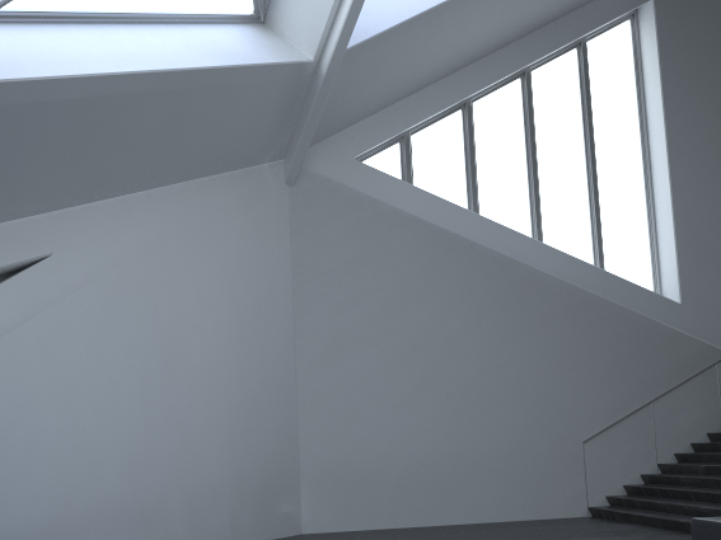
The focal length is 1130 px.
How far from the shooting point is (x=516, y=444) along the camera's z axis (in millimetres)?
19352

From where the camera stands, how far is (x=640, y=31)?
22.5 metres

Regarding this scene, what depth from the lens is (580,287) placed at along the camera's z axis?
2038 cm

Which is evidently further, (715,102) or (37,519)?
(715,102)

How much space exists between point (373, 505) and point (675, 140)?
9169mm

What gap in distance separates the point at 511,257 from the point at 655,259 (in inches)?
136

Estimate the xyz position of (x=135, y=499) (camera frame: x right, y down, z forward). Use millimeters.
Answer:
(-2743, 2812, 13559)

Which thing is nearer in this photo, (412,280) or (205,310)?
(205,310)

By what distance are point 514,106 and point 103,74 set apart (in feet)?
35.4

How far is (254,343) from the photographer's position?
16.8 metres

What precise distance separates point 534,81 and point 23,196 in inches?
466

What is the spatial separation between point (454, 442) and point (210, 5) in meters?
8.22

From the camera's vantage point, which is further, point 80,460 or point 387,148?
point 387,148

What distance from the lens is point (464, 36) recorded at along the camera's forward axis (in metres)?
19.3

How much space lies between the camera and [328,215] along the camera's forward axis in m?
18.6

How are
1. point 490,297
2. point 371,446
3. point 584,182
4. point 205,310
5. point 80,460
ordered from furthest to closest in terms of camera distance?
point 584,182 > point 490,297 > point 371,446 > point 205,310 > point 80,460

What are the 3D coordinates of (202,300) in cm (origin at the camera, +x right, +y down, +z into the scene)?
(-219, 42, 1552)

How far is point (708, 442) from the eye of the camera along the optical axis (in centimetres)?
2017

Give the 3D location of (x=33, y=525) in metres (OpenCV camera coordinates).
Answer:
(-3.49, 2.74, 11.79)

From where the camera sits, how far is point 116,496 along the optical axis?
43.3ft

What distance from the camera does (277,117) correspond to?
16925mm

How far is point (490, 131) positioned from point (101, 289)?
9690 mm

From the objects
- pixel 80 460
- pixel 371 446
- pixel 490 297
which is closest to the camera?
pixel 80 460
